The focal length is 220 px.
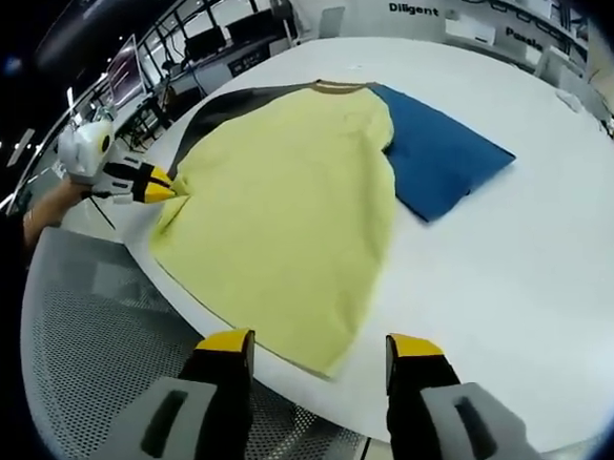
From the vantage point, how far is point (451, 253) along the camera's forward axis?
15.2cm

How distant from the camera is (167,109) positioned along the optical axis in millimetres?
2189

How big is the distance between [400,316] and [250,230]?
155mm

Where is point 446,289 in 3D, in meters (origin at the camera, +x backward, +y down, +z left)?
(-0.139, 0.045, -0.105)

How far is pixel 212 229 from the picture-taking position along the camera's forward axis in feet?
0.75

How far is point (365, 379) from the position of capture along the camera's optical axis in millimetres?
121

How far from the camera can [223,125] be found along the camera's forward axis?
36.0 cm

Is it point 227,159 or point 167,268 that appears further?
point 227,159

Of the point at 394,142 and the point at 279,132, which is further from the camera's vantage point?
the point at 279,132

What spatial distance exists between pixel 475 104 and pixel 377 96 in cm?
18.7

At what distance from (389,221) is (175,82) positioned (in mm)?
2925

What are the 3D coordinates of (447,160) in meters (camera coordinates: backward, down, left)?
(-0.200, -0.078, -0.154)

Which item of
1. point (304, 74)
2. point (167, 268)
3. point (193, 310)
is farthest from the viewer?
point (304, 74)

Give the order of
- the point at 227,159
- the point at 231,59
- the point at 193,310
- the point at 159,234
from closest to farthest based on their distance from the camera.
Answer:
the point at 193,310
the point at 159,234
the point at 227,159
the point at 231,59

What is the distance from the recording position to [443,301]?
135 millimetres

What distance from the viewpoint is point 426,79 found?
33.6cm

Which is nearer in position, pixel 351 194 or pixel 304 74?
pixel 351 194

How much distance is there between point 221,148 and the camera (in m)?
0.32

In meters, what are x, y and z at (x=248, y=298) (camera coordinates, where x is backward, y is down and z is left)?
(-0.176, 0.058, 0.049)

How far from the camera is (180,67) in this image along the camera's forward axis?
2023mm

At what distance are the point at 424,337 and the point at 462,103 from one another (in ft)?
1.23

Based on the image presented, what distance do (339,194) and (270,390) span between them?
183mm

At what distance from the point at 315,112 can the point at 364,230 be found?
8.80 inches
